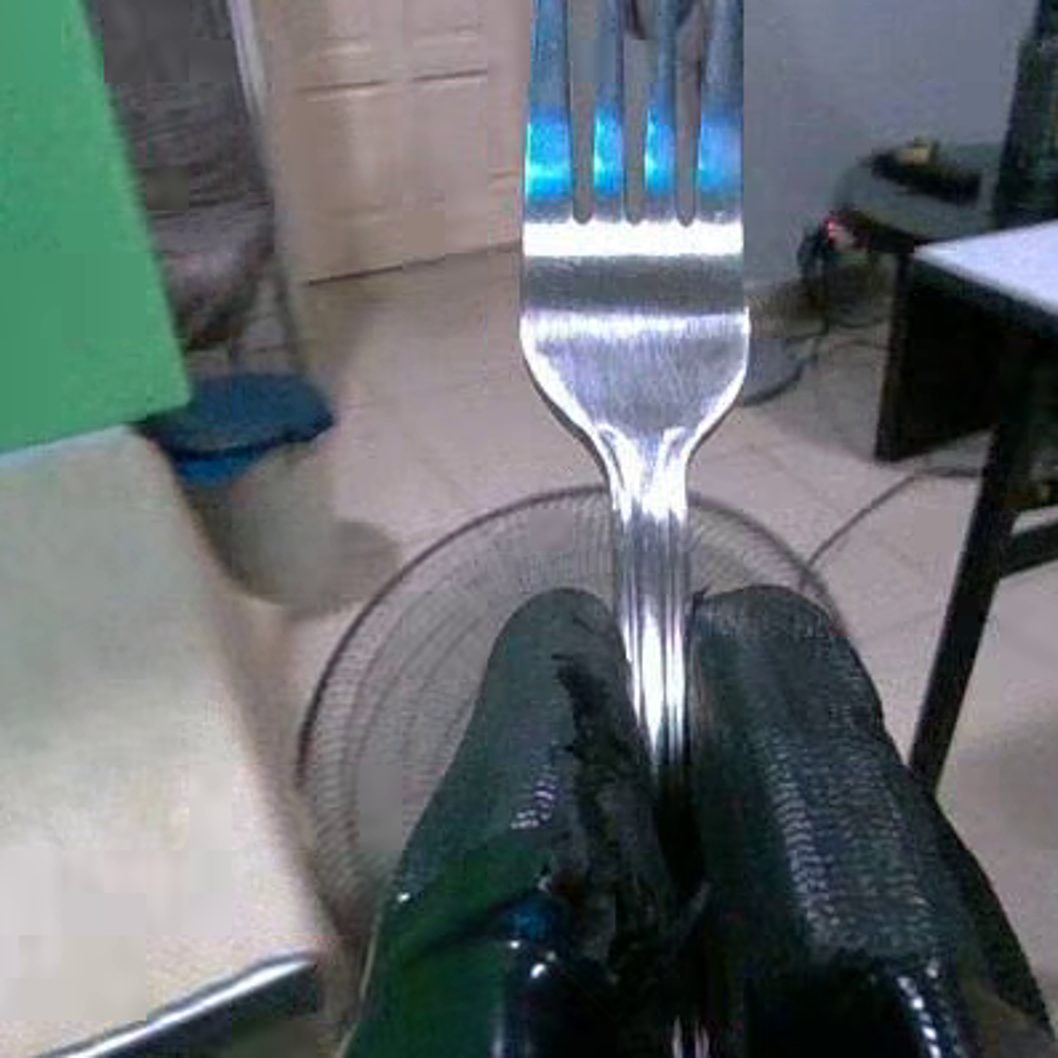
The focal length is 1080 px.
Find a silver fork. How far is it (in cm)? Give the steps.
Location: (635, 323)
Edge pixels: (529, 361), (747, 361)
Apparent size = 747 - 529 = 218 px
Actual size ≈ 2.4 cm
Distance = focal length · actual size / apparent size = 1080 · 2.4 / 218 = 11.9 cm
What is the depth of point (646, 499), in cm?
11.2
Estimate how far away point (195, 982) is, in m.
0.289
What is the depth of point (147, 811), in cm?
34.1
